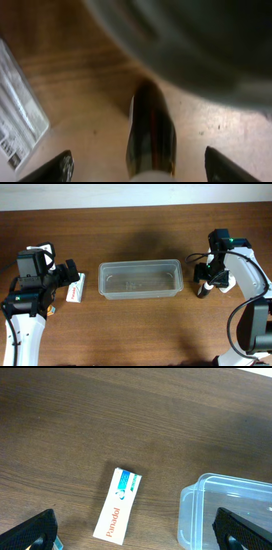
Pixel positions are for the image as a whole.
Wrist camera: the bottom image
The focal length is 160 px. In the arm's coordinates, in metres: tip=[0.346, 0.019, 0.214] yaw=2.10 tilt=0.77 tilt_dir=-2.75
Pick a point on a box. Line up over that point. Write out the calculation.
Box: at (118, 506)
Going straight down, the gripper lands at: (121, 513)
Offset right in the image: about -0.006 m
Offset up in the image: about 0.011 m
Image right, in the arm's axes = (cos(yaw), sin(yaw)) = (cos(2.10), sin(2.10)) = (-0.505, 0.863)
Image up, in the arm's axes = (-sin(yaw), cos(yaw)) = (-0.863, -0.505)
Move = offset right * image right + offset up * image up = -0.006 * (-0.505, 0.863) + 0.011 * (-0.863, -0.505) = (-0.006, -0.011) m
Goal = tip + move = (0.346, 0.019) + (-0.006, -0.011) = (0.340, 0.008) m
Length of the move = sqrt((-0.006)^2 + (-0.011)^2) = 0.013 m
Lined up already (within 0.02 m)? 0.013 < 0.02, so yes
